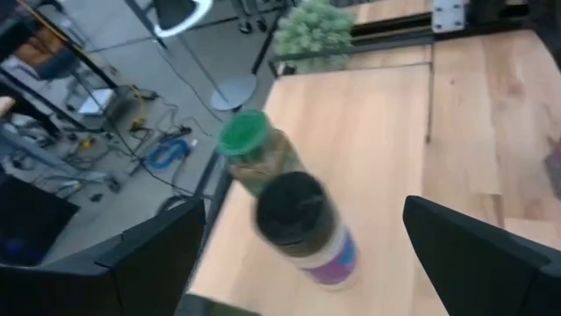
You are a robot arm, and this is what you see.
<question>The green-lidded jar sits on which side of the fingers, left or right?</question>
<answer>Left.</answer>
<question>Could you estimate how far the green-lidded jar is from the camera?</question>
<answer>0.198 m.</answer>
